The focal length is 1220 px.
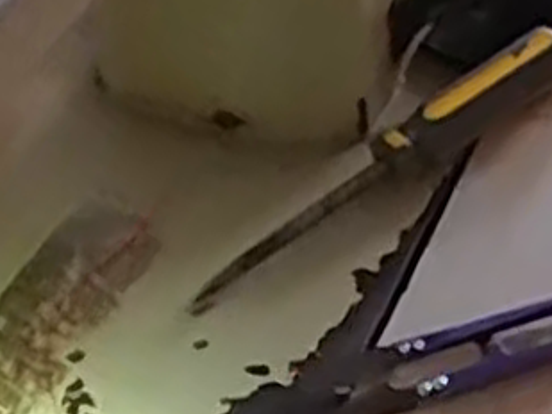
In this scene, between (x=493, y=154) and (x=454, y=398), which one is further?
(x=493, y=154)

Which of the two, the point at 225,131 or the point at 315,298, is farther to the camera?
the point at 225,131

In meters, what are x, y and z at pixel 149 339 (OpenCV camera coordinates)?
(-0.041, 0.043, 0.393)

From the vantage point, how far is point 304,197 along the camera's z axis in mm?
430

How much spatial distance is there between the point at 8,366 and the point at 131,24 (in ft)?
0.43

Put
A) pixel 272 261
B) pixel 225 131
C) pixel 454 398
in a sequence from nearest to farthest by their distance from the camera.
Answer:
pixel 454 398, pixel 272 261, pixel 225 131

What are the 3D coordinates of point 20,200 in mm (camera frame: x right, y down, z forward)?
(-91, -2, 439)

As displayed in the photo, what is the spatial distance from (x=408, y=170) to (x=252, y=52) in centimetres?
6.9

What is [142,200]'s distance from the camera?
0.43m

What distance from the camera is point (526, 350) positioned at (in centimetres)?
37.7

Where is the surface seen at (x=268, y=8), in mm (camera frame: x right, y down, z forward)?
(-2, -68, 419)

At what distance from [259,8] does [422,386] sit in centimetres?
14.2

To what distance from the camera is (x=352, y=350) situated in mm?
383

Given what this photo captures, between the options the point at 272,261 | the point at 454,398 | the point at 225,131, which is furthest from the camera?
the point at 225,131

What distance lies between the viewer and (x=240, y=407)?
0.37 m

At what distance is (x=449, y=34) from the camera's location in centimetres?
48.4

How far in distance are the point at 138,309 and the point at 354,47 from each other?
0.386ft

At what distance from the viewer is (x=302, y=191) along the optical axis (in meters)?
0.43

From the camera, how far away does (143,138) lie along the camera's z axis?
1.506 ft

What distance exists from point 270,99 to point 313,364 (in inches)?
4.33

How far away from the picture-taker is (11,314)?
1.321 ft

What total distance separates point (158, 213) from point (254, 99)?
5.6 centimetres
